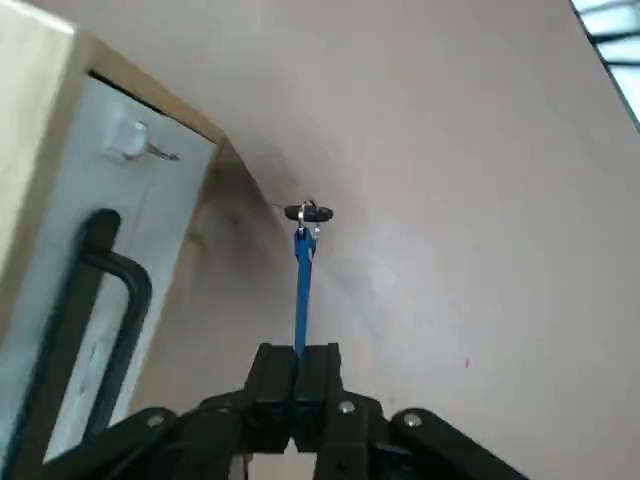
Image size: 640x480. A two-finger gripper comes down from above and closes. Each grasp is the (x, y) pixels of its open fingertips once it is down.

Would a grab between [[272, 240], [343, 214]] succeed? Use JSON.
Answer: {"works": true}

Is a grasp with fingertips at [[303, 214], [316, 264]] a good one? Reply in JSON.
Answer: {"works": false, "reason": "too_narrow"}

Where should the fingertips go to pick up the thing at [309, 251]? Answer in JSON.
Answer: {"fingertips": [[279, 249], [341, 235]]}

